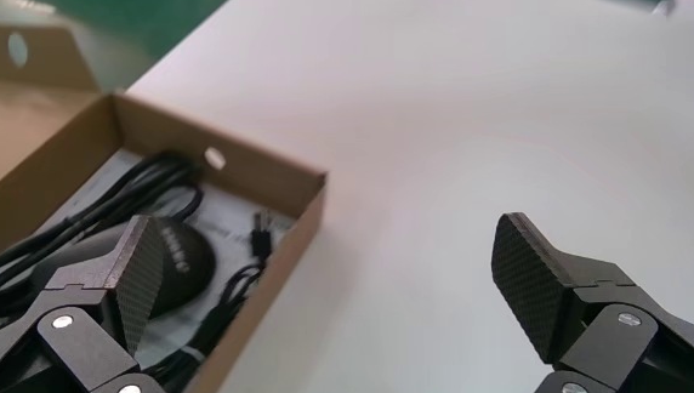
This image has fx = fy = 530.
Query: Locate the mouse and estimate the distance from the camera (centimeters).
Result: [182, 258], 31.7 centimetres
